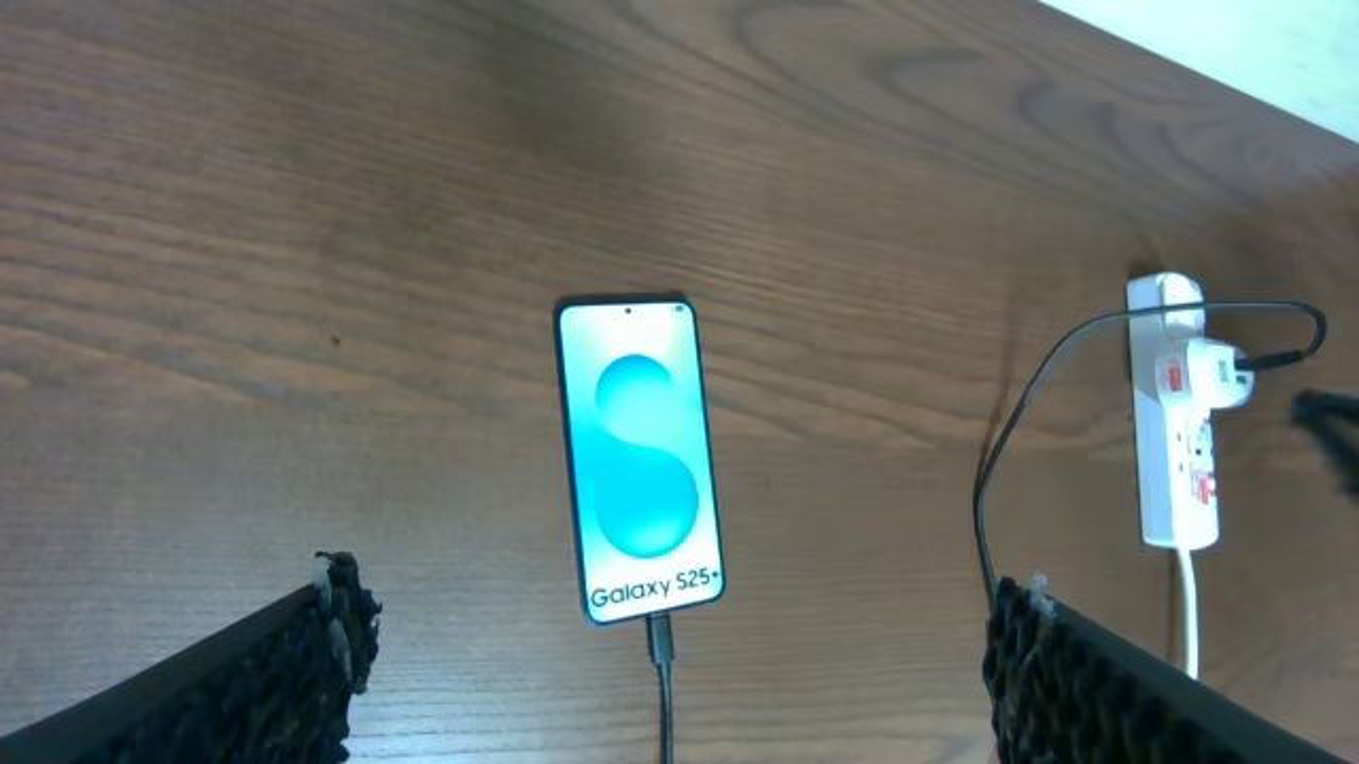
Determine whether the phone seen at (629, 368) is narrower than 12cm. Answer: yes
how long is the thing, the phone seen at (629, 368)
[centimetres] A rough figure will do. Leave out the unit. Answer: 16
